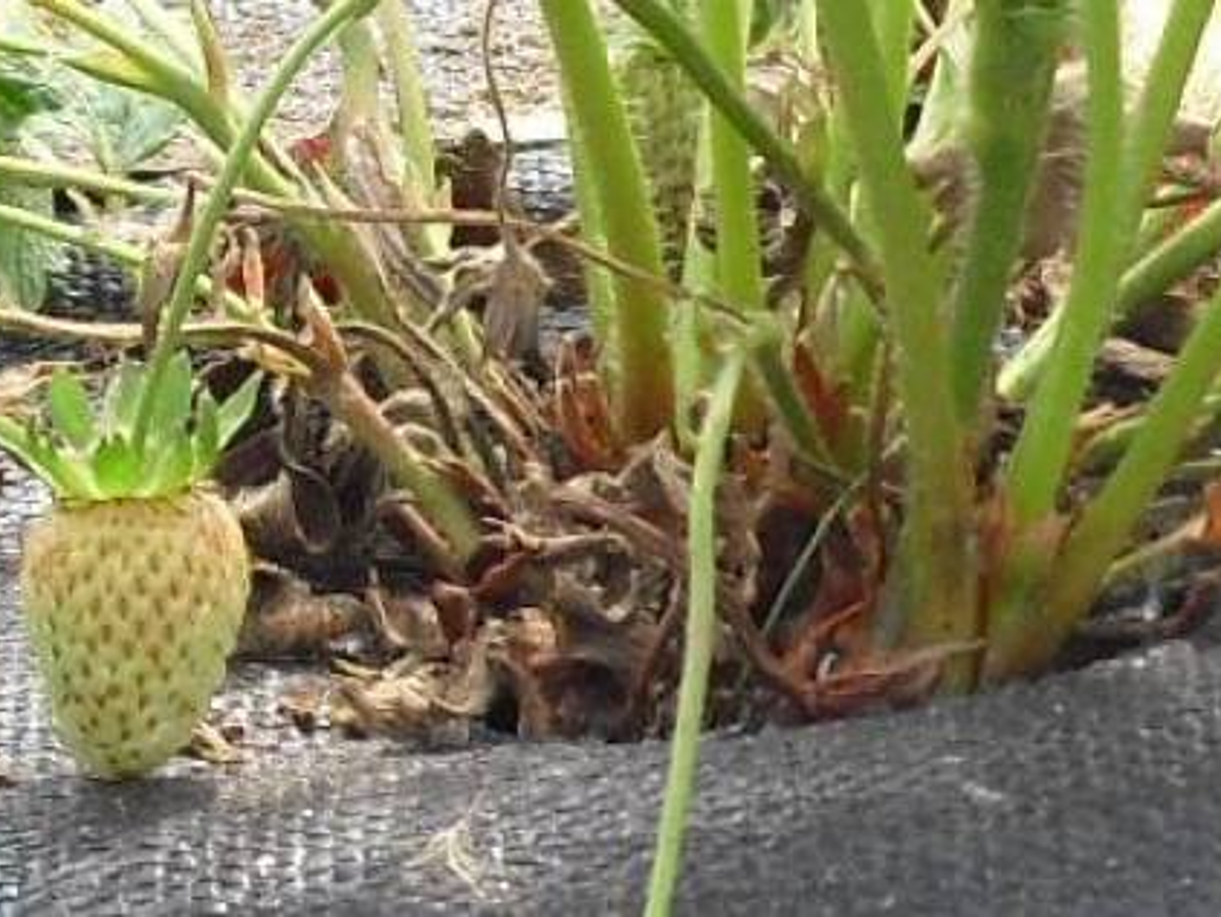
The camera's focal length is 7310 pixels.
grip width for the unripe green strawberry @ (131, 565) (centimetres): 2.1
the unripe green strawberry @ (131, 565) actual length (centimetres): 3.8
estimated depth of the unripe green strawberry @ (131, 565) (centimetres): 68.3
